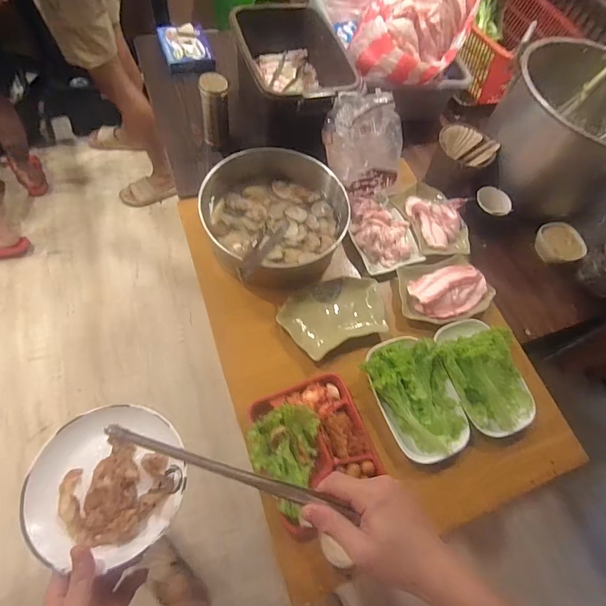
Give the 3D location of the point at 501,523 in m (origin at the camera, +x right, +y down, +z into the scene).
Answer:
(0.703, 0.780, 1.343)

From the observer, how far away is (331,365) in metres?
0.757

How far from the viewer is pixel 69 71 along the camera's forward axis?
1797 millimetres

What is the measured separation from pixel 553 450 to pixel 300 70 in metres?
1.038

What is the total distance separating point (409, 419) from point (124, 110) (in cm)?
150.8

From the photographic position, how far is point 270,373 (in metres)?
0.737

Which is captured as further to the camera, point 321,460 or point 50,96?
point 50,96

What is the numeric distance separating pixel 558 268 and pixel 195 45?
43.99 inches

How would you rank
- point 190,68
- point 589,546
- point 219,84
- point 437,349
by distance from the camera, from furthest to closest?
point 589,546
point 190,68
point 219,84
point 437,349

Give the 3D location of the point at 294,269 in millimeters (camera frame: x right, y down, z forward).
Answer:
(-18, -71, 798)

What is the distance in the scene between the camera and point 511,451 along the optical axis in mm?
713

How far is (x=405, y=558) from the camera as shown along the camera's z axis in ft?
1.101

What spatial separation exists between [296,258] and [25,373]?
1191mm

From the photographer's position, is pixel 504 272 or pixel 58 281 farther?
pixel 58 281

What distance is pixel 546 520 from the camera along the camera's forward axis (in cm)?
135.2

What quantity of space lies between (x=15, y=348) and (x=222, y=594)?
1.126m

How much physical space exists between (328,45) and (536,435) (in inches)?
39.44

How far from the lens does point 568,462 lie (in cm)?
71.9

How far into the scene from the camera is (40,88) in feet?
5.826

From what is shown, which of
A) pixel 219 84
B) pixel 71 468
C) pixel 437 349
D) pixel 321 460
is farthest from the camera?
pixel 219 84

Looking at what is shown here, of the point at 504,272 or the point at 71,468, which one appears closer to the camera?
the point at 71,468

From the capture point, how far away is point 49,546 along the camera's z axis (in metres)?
0.402

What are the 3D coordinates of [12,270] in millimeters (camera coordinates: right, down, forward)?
(-1170, -133, 1533)
